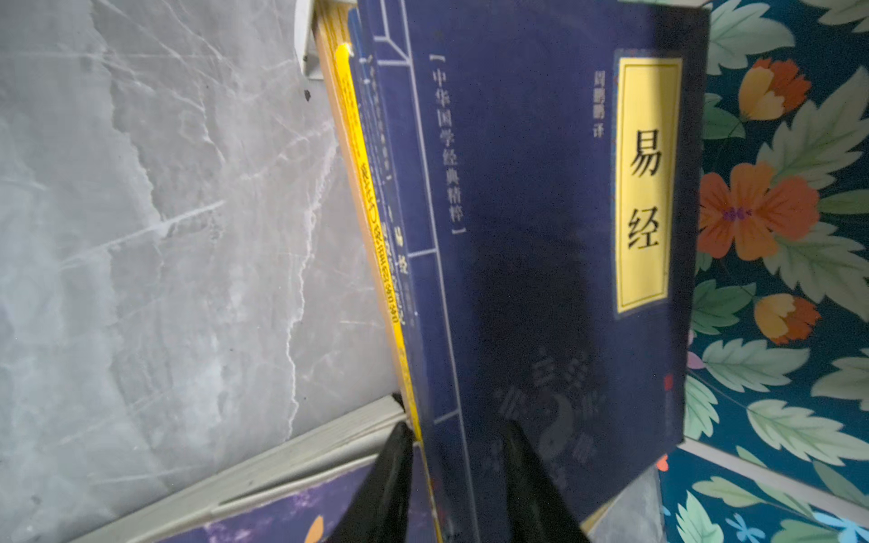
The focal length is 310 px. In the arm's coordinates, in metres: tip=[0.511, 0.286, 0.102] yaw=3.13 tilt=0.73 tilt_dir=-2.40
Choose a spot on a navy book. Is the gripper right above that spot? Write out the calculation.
Navy book: at (532, 108)
Going straight down, the gripper lands at: (450, 436)
Gap right in the image ≈ 0.025 m
Gap up in the image ≈ 0.097 m
Image right, in the arm's axes = (cos(yaw), sin(yaw)) = (cos(3.13), sin(3.13)) = (-1.000, 0.012)
Image up, in the arm's axes = (-sin(yaw), cos(yaw)) = (-0.012, -1.000)
Move = gap right × image right + gap up × image up = 0.025 × (-1.000, 0.012) + 0.097 × (-0.012, -1.000) = (-0.026, -0.097) m
Goal = tip + move = (0.511, 0.286) + (-0.026, -0.097) = (0.485, 0.189) m
Distance to move = √((-0.026)² + (-0.097)²) = 0.100 m
Lined up (within 0.02 m)? 0.100 ≥ 0.02, so no
